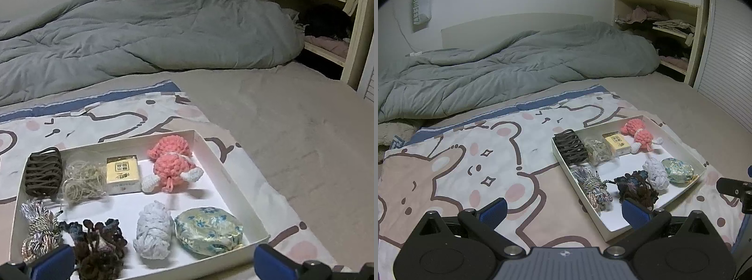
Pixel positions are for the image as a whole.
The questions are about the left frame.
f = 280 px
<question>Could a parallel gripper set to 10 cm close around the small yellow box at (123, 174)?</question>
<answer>Yes.</answer>
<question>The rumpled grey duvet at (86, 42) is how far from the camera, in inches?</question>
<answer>31.8</answer>
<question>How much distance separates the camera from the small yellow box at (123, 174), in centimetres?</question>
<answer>44.4</answer>
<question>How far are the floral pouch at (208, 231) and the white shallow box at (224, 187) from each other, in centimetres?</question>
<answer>10.7</answer>
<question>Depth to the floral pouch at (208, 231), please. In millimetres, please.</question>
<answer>347</answer>
